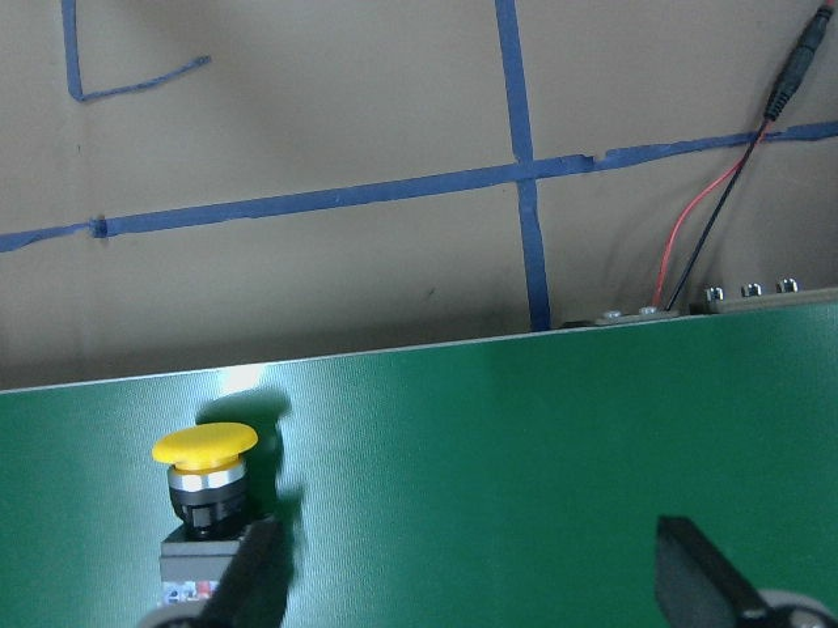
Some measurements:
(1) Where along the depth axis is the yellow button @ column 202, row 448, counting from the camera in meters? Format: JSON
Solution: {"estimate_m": 0.245}
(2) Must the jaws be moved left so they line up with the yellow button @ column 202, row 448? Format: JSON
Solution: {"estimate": true}
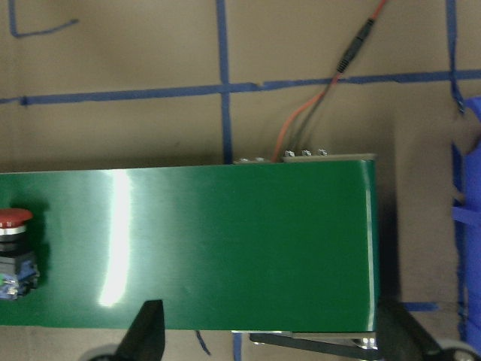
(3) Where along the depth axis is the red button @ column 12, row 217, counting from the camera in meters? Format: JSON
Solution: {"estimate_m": 0.317}
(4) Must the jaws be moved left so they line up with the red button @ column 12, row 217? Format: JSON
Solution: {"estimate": true}
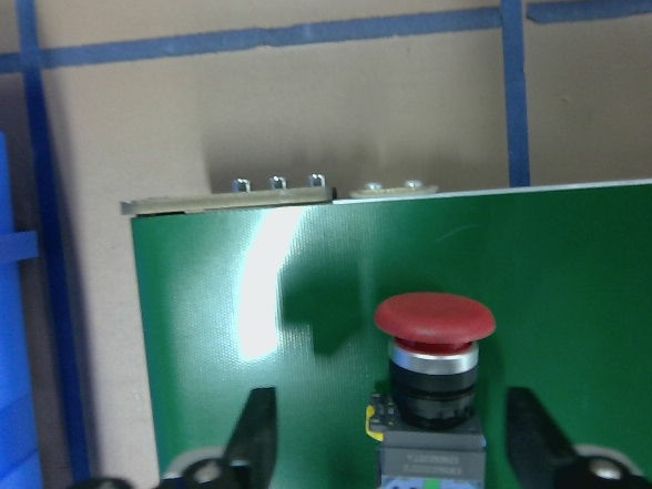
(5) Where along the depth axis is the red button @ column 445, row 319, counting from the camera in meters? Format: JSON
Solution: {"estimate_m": 0.175}
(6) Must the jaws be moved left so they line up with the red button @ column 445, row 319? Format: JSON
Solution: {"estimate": false}
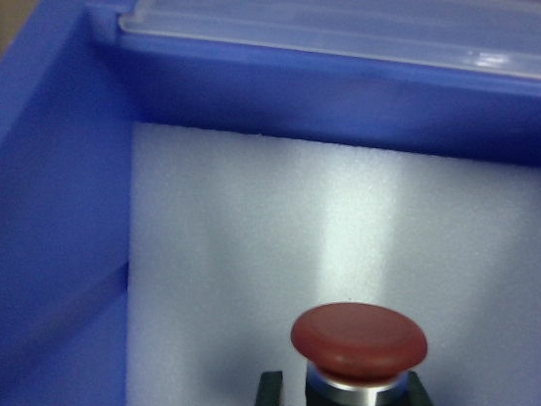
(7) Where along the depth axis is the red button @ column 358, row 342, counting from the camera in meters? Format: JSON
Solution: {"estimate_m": 0.132}
